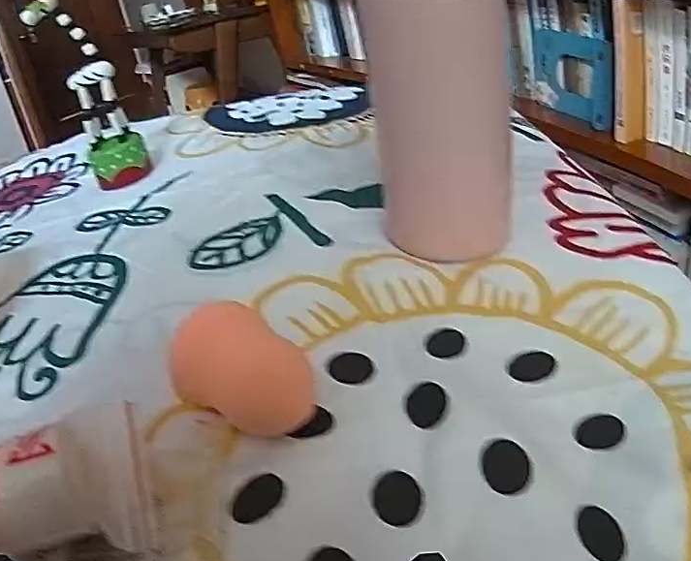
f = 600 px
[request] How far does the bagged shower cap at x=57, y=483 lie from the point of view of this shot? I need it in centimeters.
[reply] About 14.6 centimeters.
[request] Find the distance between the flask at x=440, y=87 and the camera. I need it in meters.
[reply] About 0.238 meters.
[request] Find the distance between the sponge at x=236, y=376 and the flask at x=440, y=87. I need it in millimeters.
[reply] About 144 millimeters.
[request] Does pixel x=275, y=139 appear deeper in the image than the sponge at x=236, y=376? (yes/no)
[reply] Yes.
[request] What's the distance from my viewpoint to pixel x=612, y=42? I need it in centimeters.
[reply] About 75.4 centimeters.
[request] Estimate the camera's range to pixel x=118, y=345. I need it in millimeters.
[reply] About 251 millimeters.
